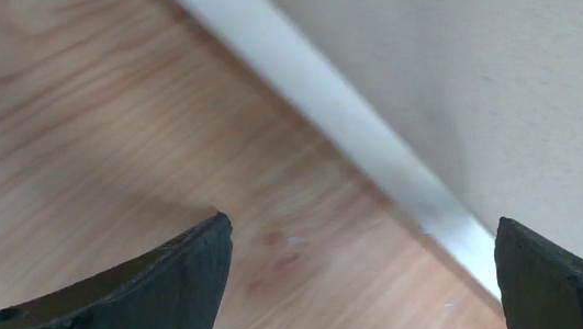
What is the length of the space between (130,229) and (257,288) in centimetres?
4.7

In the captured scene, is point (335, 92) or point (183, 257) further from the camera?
point (335, 92)

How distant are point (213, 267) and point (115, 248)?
35 mm

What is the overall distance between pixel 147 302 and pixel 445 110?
0.112 m

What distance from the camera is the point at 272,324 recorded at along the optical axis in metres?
0.175

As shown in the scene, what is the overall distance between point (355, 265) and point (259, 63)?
0.267 feet

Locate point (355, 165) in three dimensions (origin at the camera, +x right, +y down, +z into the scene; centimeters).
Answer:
(2.2, 0.0, 16.0)

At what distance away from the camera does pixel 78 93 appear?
136 millimetres

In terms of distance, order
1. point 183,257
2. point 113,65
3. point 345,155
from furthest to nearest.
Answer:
point 345,155
point 113,65
point 183,257

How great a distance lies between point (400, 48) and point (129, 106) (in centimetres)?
8.2

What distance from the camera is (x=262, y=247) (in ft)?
0.536

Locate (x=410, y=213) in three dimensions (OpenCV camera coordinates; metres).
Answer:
(0.044, 0.018, 0.170)

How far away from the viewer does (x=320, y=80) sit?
5.76 inches

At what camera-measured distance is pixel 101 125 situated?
14.0 cm

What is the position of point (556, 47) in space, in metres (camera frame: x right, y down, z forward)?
(0.095, -0.043, 0.159)

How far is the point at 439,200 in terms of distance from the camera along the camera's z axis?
16.9cm

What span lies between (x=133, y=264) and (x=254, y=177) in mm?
55

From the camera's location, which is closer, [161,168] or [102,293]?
[102,293]

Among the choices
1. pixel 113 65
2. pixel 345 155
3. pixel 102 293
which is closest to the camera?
pixel 102 293

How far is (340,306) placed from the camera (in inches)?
7.04

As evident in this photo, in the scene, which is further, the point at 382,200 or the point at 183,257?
the point at 382,200

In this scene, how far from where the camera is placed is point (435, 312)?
0.624 feet

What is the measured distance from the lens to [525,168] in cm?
17.5
